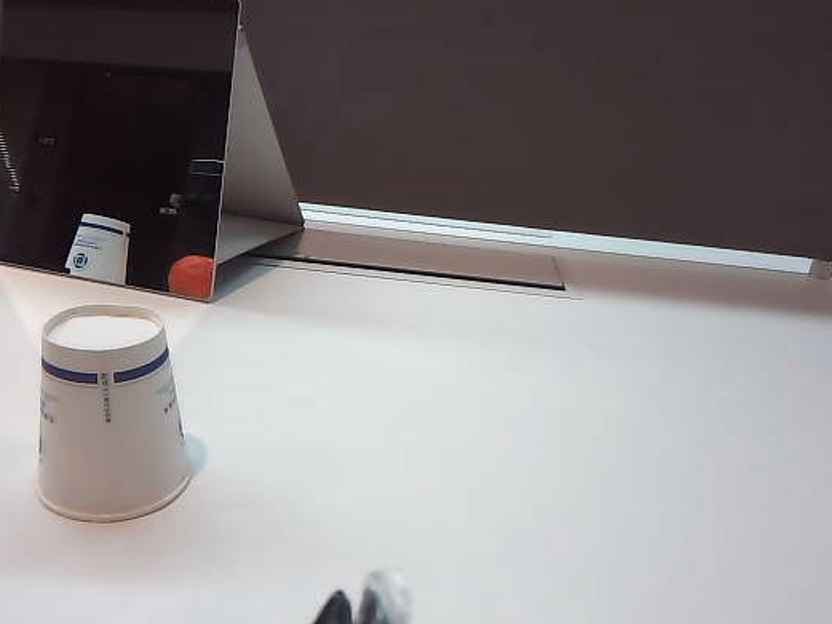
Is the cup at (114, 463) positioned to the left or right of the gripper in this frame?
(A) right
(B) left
B
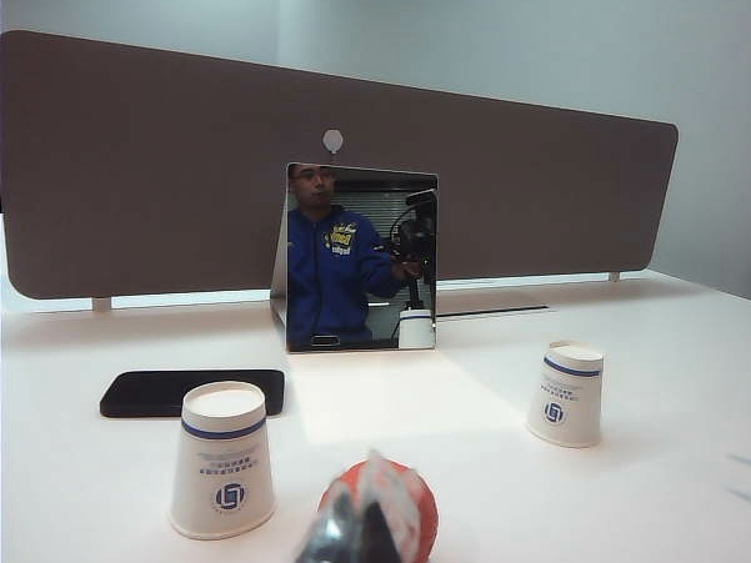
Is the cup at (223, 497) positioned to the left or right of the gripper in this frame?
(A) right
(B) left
B
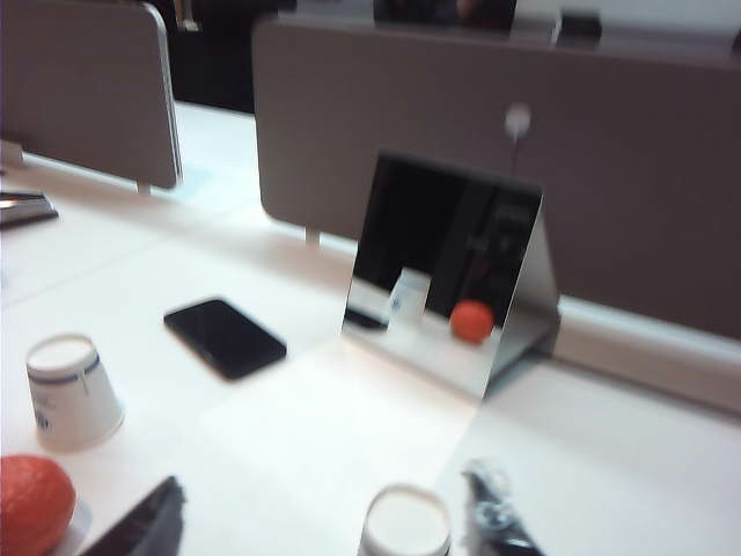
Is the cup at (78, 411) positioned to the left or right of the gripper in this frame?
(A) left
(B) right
A
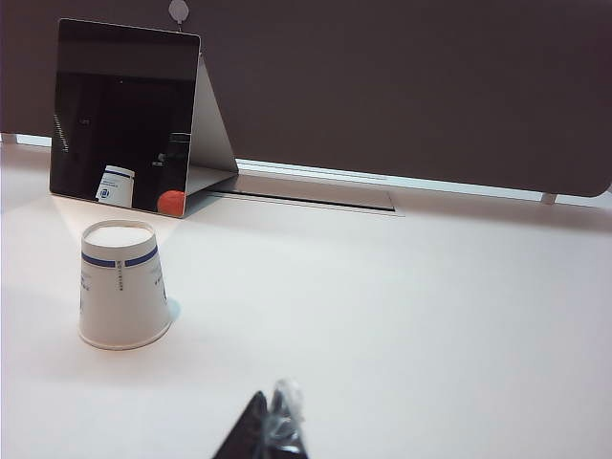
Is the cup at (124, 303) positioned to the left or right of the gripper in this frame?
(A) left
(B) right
A
